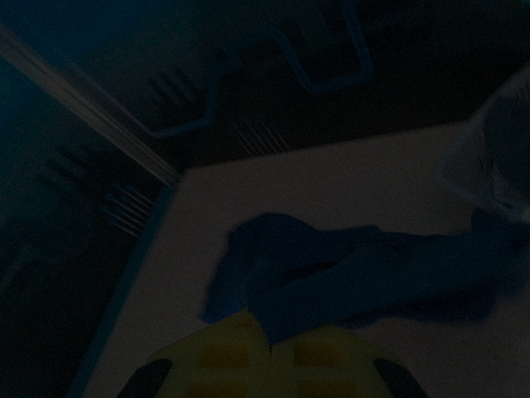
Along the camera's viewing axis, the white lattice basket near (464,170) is 45.5 centimetres out.
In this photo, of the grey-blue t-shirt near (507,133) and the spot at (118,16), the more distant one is the spot at (118,16).
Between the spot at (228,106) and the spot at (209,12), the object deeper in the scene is the spot at (228,106).
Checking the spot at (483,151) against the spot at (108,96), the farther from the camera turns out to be the spot at (108,96).
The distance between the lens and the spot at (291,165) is 75.2 centimetres.
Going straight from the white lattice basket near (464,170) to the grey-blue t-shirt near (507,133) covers 6.8 centimetres.
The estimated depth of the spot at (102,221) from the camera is 83.8 centimetres.
